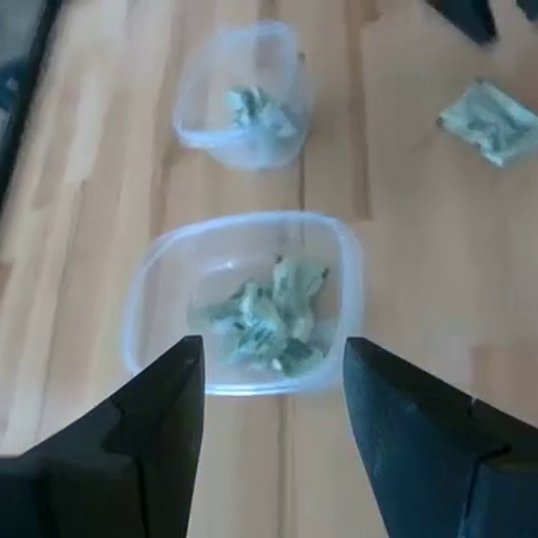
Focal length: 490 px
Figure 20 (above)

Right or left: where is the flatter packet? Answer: right
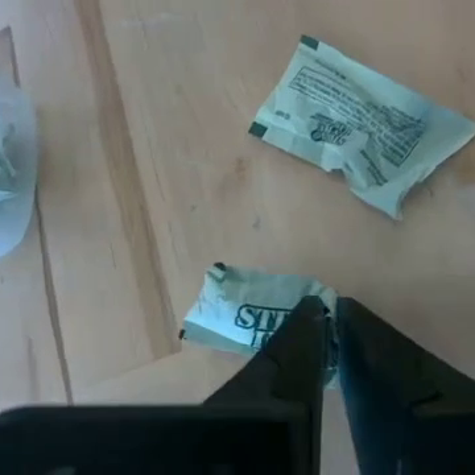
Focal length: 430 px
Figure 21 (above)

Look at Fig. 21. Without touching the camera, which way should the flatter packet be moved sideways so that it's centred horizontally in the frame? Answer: left
